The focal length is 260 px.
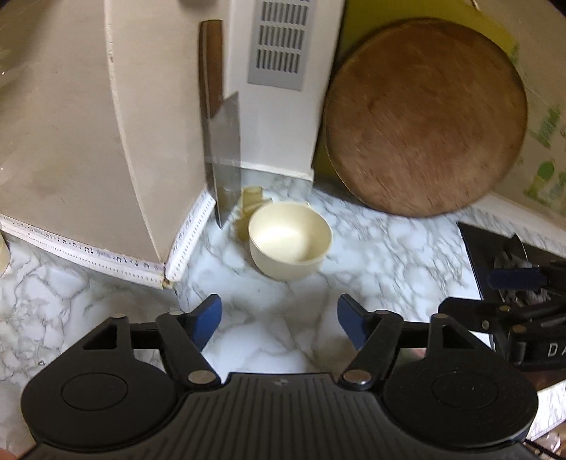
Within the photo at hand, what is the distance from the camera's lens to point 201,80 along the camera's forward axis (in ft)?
0.83

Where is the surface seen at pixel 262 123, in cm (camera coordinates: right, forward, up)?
(-2.8, 39.2, 17.7)

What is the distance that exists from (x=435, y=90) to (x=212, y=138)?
323 mm

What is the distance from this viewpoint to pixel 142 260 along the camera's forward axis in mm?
278

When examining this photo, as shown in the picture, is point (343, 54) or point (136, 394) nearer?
point (136, 394)

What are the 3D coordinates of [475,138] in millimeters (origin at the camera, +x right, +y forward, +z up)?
(329, 335, 163)

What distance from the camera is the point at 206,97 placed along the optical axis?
263 mm

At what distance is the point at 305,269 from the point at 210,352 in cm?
15.8

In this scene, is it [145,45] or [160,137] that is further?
[160,137]

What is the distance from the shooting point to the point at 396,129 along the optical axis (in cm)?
35.6

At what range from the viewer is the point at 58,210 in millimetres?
237

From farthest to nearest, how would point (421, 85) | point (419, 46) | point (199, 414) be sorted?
point (421, 85)
point (419, 46)
point (199, 414)

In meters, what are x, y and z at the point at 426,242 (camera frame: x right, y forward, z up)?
(0.285, 0.462, -0.013)

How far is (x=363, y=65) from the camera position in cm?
28.8

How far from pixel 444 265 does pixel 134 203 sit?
1.623 ft

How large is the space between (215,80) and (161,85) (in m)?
0.09

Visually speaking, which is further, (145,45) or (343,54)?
(343,54)

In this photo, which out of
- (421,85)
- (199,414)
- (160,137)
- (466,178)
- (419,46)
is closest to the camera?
(199,414)

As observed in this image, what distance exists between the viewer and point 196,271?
0.36 metres

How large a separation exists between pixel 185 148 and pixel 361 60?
0.25m

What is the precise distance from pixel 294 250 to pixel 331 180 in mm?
212

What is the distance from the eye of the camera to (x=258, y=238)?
1.300 feet

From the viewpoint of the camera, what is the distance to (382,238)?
45.3 centimetres
